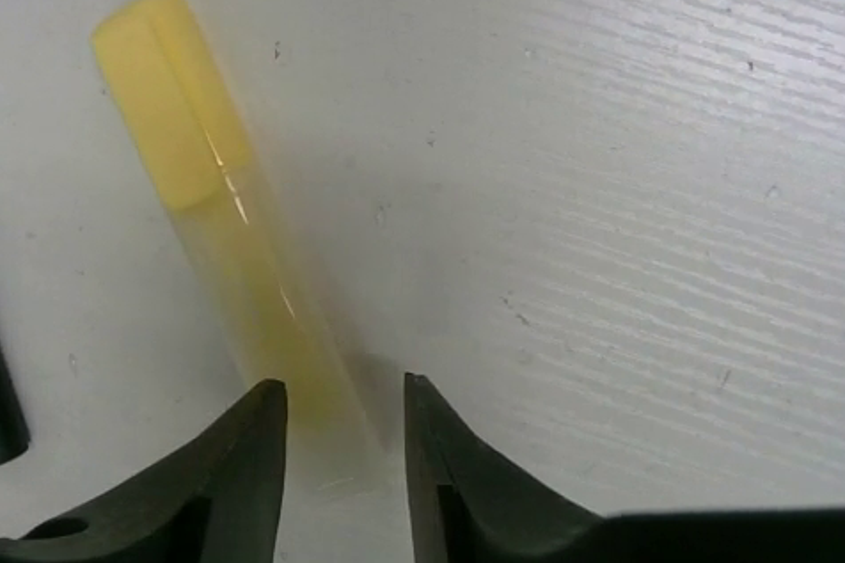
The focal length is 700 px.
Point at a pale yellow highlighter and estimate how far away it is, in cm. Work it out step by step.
Position in the image: (165, 84)
Opposite edges: (129, 5), (346, 486)
Apparent size = √((346 - 129)² + (486 - 5)²) = 528 px
Actual size ≈ 12.1 cm
Distance from the camera = focal length · actual size / apparent size = 700 · 12.1 / 528 = 16.0 cm
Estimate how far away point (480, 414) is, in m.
0.161
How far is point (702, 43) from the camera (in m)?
0.136
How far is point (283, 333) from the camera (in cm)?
16.1
